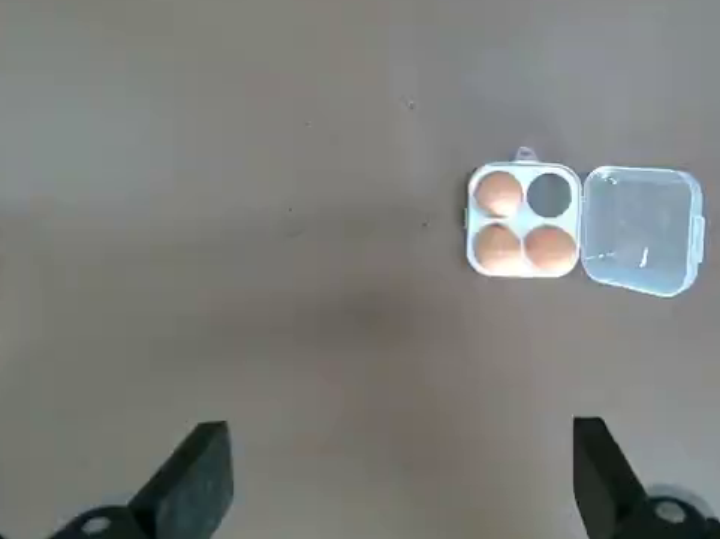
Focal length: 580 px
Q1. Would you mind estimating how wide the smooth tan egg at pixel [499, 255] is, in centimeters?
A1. My estimate is 4.1 centimeters.

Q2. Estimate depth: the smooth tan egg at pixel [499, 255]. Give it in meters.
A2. I'd estimate 0.517 meters.

